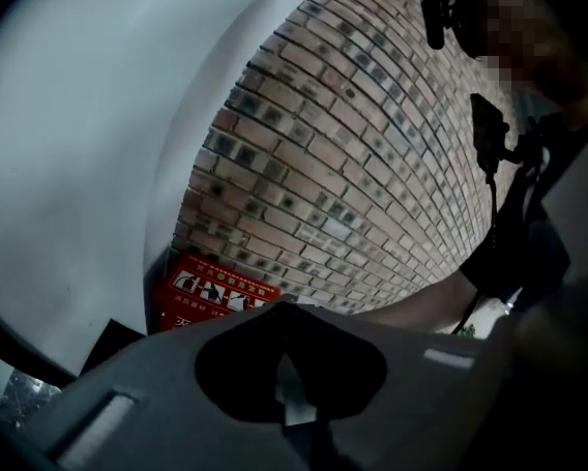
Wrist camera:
### Depth to the point at column 331, row 109, please. Answer in millimeters. Use a full sentence.
The camera is separated from the point at column 331, row 109 by 342 mm.

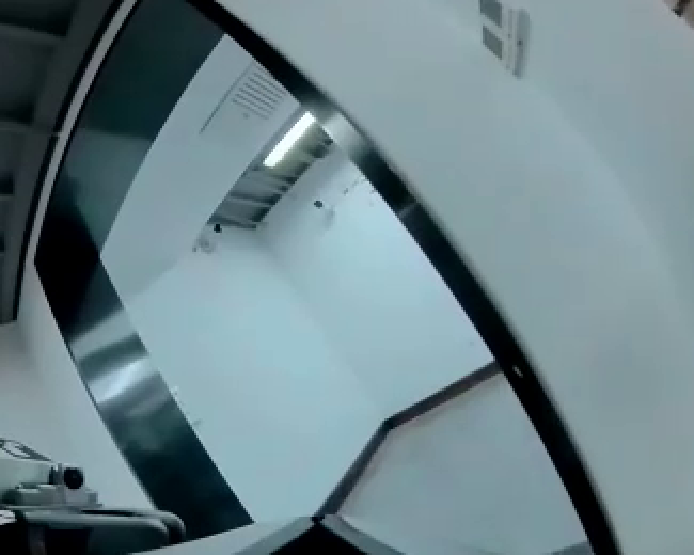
### Depth to the point at column 208, row 363, please. Answer in millimeters. Use a full sentence.
The camera is separated from the point at column 208, row 363 by 2398 mm.

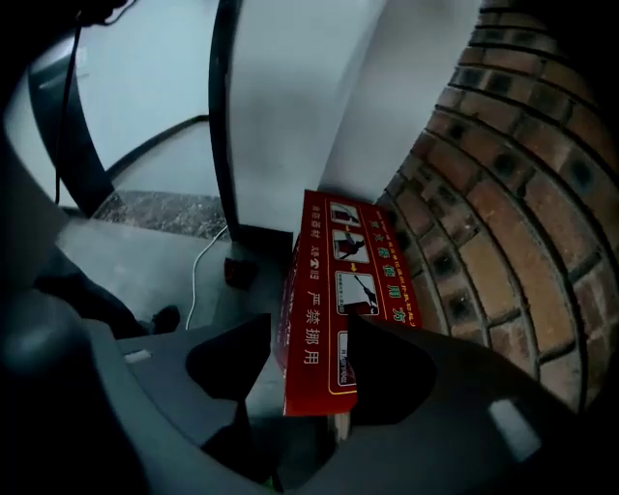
### Depth to the white wall at column 290, row 116, please. Answer in millimeters. Use a full sentence.
The camera is separated from the white wall at column 290, row 116 by 353 mm.

